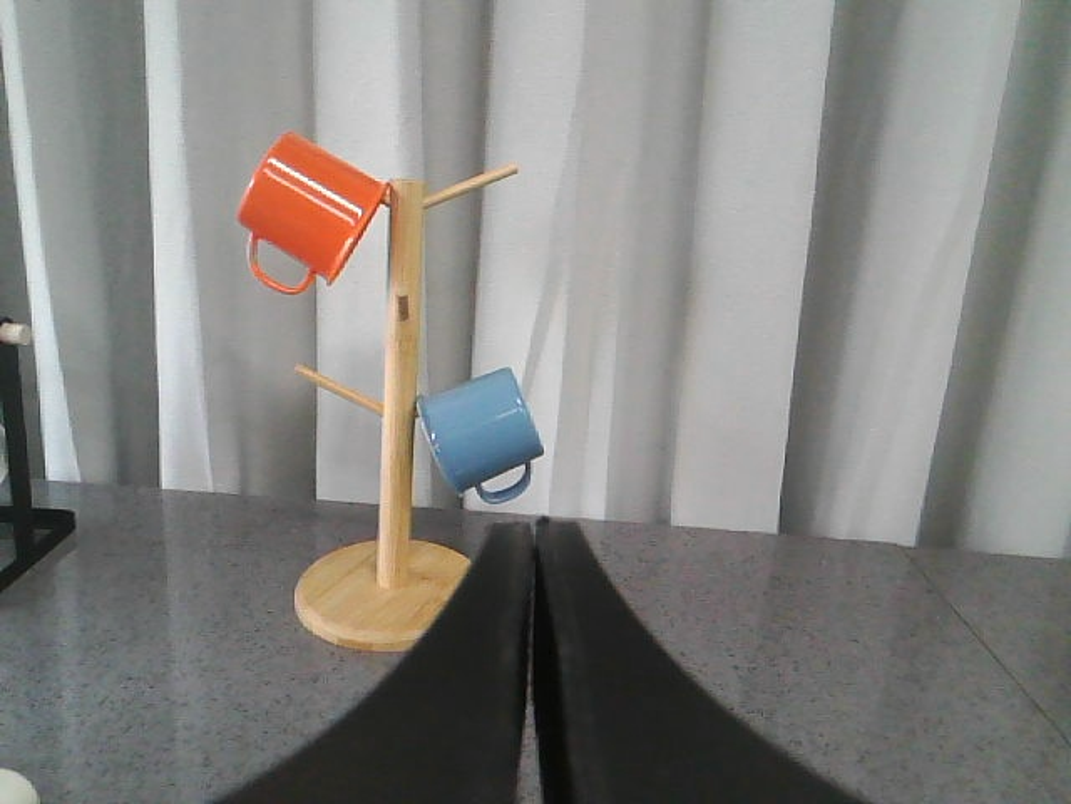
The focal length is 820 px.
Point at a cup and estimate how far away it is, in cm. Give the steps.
Location: (310, 201)
Opposite edges: (246, 190), (353, 249)
Size in the image = sqrt((353 - 246)^2 + (249 - 190)^2) = 122 px
Real size ≈ 6.9 cm
Distance from the camera = focal length * real size / size in the image = 820 * 6.9 / 122 = 46.4 cm
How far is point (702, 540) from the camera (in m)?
0.706
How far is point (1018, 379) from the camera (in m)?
0.694
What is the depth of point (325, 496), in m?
0.743
